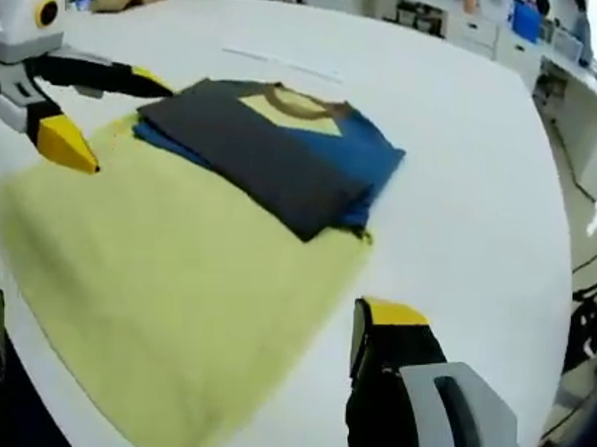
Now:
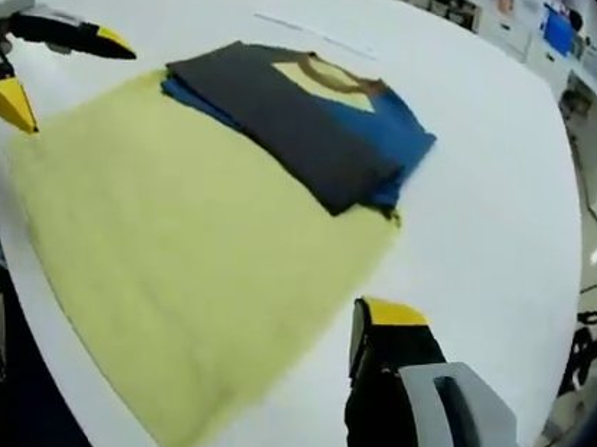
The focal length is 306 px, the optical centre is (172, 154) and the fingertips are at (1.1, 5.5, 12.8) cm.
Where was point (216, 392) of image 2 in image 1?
[204, 416]
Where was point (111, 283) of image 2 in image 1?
[96, 318]
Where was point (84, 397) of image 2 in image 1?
[77, 422]
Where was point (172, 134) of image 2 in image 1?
[145, 177]
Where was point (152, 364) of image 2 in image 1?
[139, 390]
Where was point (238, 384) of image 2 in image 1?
[224, 407]
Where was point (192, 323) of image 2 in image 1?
[175, 352]
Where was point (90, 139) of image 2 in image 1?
[68, 184]
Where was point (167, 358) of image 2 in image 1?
[154, 384]
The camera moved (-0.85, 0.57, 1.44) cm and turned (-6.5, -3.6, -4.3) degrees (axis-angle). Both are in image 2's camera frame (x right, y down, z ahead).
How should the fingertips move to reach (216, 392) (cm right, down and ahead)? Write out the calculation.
Same point in image 1: (204, 416)
Lens distortion: too large to triangulate
Estimated depth ≈ 14.0 cm
Right of the camera ≈ 2.6 cm
Down from the camera ≈ 14.1 cm
Offset = (right, down, depth) − fingertips = (2.6, 14.1, 14.0) − (1.1, 5.5, 12.8) = (1.5, 8.6, 1.2) cm
Would the fingertips close on that exact spot? no
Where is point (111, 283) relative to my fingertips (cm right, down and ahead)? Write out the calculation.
Same point in image 1: (96, 318)
Lens distortion: too large to triangulate
Estimated depth ≈ 20.5 cm
Right of the camera ≈ -4.4 cm
Down from the camera ≈ 9.4 cm
Offset = (right, down, depth) − fingertips = (-4.4, 9.4, 20.5) − (1.1, 5.5, 12.8) = (-5.5, 3.9, 7.7) cm
Would the fingertips close on that exact spot? no
